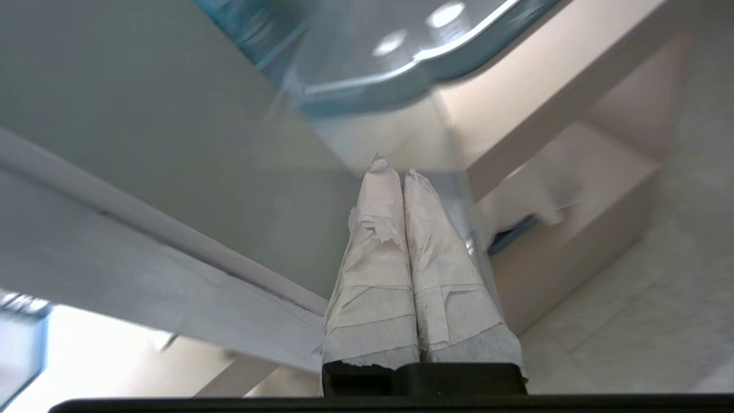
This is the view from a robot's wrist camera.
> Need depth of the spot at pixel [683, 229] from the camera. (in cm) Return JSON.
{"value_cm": 115.2}
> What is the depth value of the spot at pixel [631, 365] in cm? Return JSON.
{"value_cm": 105.2}
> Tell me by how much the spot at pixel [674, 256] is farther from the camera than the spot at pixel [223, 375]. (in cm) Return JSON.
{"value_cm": 57.5}
